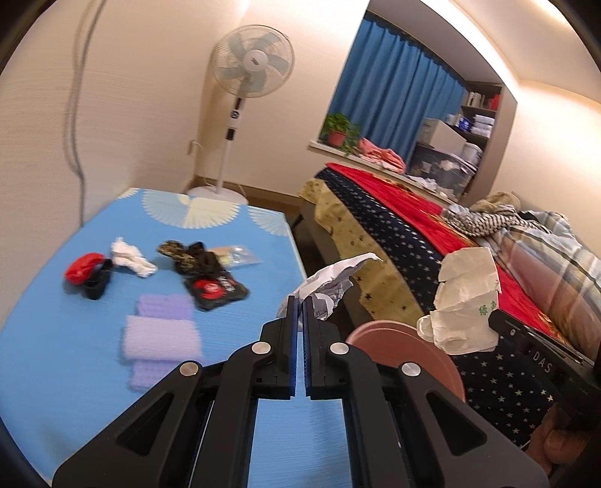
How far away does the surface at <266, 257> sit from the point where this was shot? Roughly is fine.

Seen from the camera, the surface at <266, 257> lies at a depth of 45 cm.

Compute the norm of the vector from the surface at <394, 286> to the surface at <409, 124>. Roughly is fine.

The Euclidean distance from the surface at <394, 286> to the surface at <409, 124> measures 240 cm.

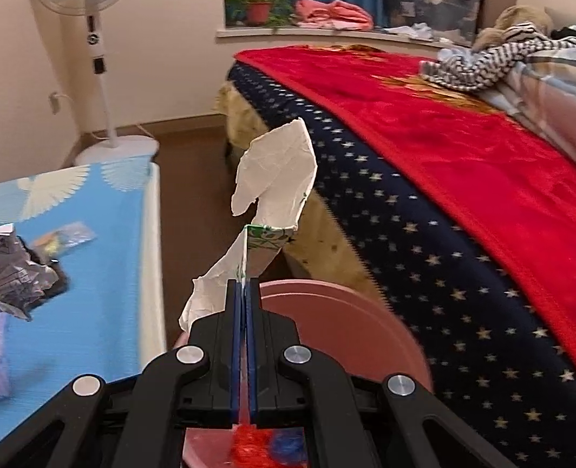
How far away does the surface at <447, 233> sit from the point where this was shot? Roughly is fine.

Seen from the camera, the surface at <447, 233> lies at a depth of 27 cm.

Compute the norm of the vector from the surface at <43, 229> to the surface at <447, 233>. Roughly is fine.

The Euclidean distance from the surface at <43, 229> to the surface at <447, 233> measures 54 cm.

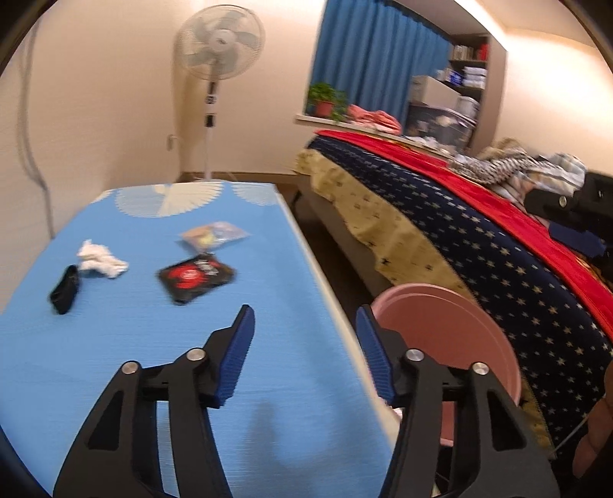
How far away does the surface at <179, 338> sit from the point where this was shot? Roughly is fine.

Seen from the camera, the surface at <179, 338> lies at a depth of 19 cm.

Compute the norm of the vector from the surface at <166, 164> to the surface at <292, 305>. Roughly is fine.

The Euclidean distance from the surface at <166, 164> to the surface at <292, 305> measures 116 cm.

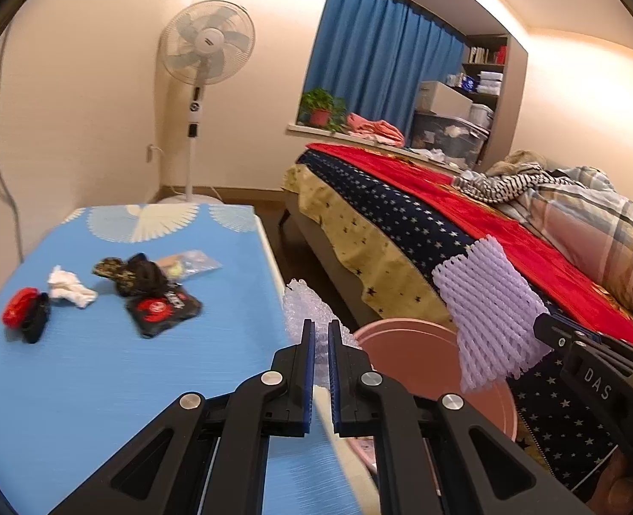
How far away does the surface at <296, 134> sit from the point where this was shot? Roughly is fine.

Seen from the camera, the surface at <296, 134> lies at a depth of 149 cm.

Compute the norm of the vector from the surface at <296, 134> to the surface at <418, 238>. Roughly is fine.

The Euclidean distance from the surface at <296, 134> to the surface at <418, 238> measures 131 cm.

